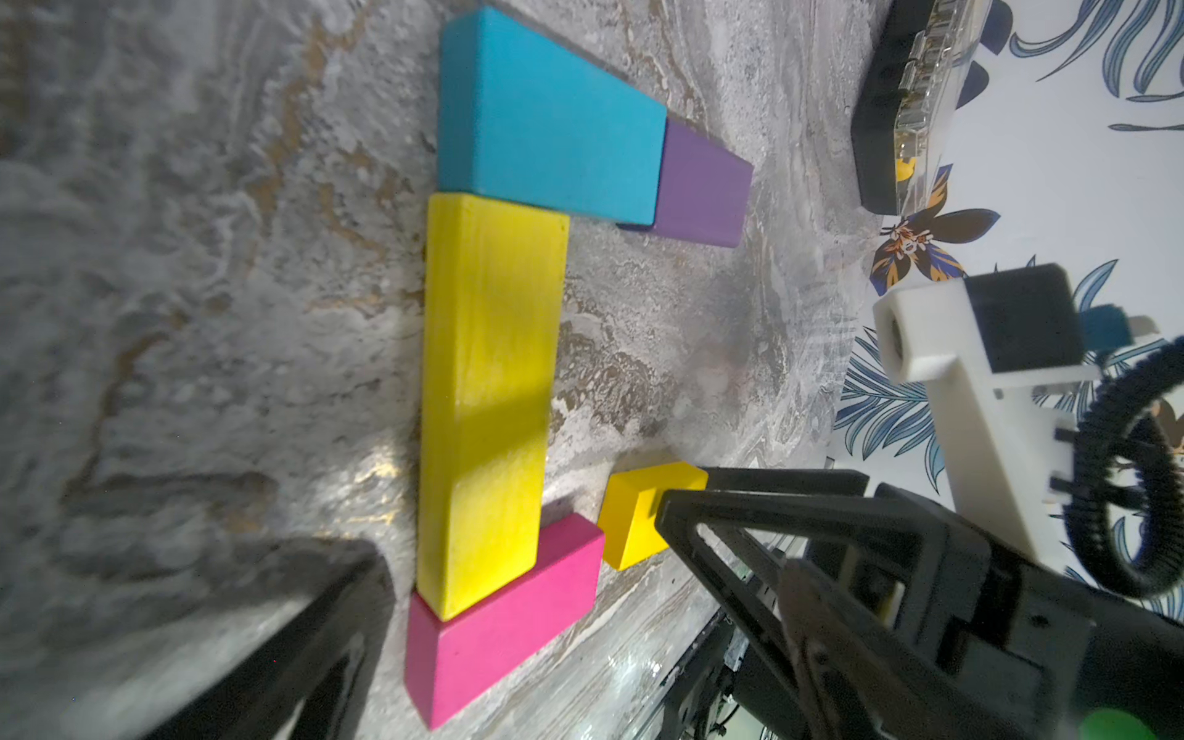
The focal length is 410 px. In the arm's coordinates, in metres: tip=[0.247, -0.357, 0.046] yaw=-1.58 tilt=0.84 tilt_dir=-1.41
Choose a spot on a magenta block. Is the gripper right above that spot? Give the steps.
Magenta block: pixel (504, 633)
Going straight down, the gripper lands at: (523, 536)
Gap right in the image ≈ -0.008 m
Gap up in the image ≈ -0.025 m
Image right, in the arm's axes = (cos(yaw), sin(yaw)) = (cos(-1.58), sin(-1.58)) = (-0.009, -1.000)
Image up, in the arm's axes = (-sin(yaw), cos(yaw)) = (1.000, -0.009)
Move = gap right × image right + gap up × image up = -0.008 × (-0.009, -1.000) + (-0.025) × (1.000, -0.009) = (-0.025, 0.008) m
Target = tip + move = (0.247, -0.357) + (-0.025, 0.008) = (0.222, -0.349) m
Distance to move = √((-0.025)² + 0.008²) = 0.026 m
Lined up (within 0.02 m)? 0.026 ≥ 0.02, so no
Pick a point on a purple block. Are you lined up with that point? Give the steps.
Purple block: pixel (702, 185)
Going straight down, the gripper lands at: (523, 536)
Gap right in the image ≈ 0.076 m
Gap up in the image ≈ 0.082 m
Image right, in the arm's axes = (cos(yaw), sin(yaw)) = (cos(-1.58), sin(-1.58)) = (-0.009, -1.000)
Image up, in the arm's axes = (-sin(yaw), cos(yaw)) = (1.000, -0.009)
Move = gap right × image right + gap up × image up = 0.076 × (-0.009, -1.000) + 0.082 × (1.000, -0.009) = (0.081, -0.077) m
Target = tip + move = (0.247, -0.357) + (0.081, -0.077) = (0.328, -0.434) m
Distance to move = √(0.081² + (-0.077)²) = 0.112 m
Lined up (within 0.02 m)? 0.112 ≥ 0.02, so no
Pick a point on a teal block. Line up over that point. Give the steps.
Teal block: pixel (550, 123)
Going straight down, the gripper lands at: (523, 536)
Gap right in the image ≈ 0.012 m
Gap up in the image ≈ 0.092 m
Image right, in the arm's axes = (cos(yaw), sin(yaw)) = (cos(-1.58), sin(-1.58)) = (-0.009, -1.000)
Image up, in the arm's axes = (-sin(yaw), cos(yaw)) = (1.000, -0.009)
Move = gap right × image right + gap up × image up = 0.012 × (-0.009, -1.000) + 0.092 × (1.000, -0.009) = (0.092, -0.013) m
Target = tip + move = (0.247, -0.357) + (0.092, -0.013) = (0.339, -0.370) m
Distance to move = √(0.092² + (-0.013)²) = 0.093 m
Already lined up (within 0.02 m)? 0.093 ≥ 0.02, so no
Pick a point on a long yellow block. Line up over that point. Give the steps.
Long yellow block: pixel (494, 383)
Going straight down, the gripper lands at: (523, 536)
Gap right in the image ≈ -0.005 m
Gap up in the image ≈ 0.043 m
Image right, in the arm's axes = (cos(yaw), sin(yaw)) = (cos(-1.58), sin(-1.58)) = (-0.009, -1.000)
Image up, in the arm's axes = (-sin(yaw), cos(yaw)) = (1.000, -0.009)
Move = gap right × image right + gap up × image up = -0.005 × (-0.009, -1.000) + 0.043 × (1.000, -0.009) = (0.043, 0.005) m
Target = tip + move = (0.247, -0.357) + (0.043, 0.005) = (0.290, -0.352) m
Distance to move = √(0.043² + 0.005²) = 0.043 m
Already lined up (within 0.02 m)? 0.043 ≥ 0.02, so no
